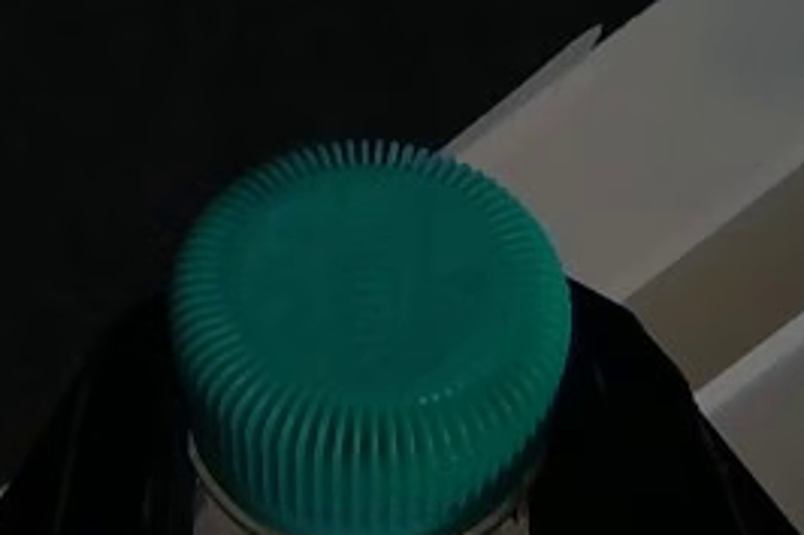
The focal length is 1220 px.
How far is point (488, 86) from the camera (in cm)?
59.1
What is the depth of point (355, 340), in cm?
8.2
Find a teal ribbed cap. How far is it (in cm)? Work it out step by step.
Pixel: (370, 297)
Endpoints: (176, 350), (566, 350)
Apparent size = 566 - 176 = 390 px
Physical size ~ 2.7 cm
Distance = focal length * physical size / apparent size = 1220 * 2.7 / 390 = 8.4 cm
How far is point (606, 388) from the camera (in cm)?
8.9
